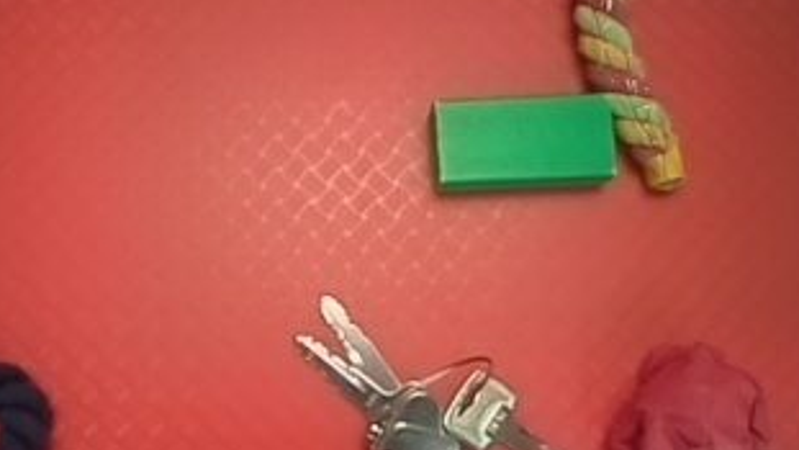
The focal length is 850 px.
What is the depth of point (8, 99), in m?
0.302
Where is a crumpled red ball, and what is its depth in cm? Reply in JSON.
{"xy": [687, 420], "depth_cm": 26.1}
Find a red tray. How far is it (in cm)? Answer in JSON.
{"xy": [132, 68], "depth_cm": 30.4}
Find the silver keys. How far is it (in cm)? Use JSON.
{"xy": [422, 420], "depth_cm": 28.4}
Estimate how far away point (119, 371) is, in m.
0.293
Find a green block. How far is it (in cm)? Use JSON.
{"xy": [525, 145], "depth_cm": 29.3}
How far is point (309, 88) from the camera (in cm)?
30.4
